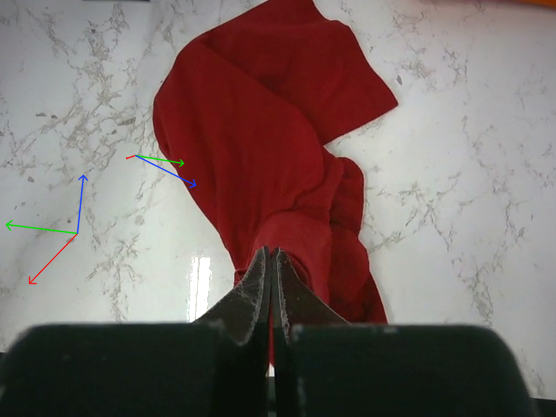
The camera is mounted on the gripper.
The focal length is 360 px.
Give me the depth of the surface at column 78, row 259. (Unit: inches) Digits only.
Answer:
17.3
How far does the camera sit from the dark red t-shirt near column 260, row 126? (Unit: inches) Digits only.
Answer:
17.0
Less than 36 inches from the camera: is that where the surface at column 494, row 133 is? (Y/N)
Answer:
Y.
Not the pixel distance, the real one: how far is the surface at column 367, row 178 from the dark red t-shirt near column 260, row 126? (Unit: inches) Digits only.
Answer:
5.6
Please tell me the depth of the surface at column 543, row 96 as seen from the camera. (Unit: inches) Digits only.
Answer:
16.6
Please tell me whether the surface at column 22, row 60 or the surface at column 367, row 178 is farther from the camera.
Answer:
surface at column 22, row 60
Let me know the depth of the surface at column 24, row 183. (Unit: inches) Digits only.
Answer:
18.3
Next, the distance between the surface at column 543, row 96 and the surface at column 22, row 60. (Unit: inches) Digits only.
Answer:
27.2
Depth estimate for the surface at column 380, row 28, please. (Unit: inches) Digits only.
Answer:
18.0
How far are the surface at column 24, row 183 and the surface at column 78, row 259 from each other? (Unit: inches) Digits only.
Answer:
5.3
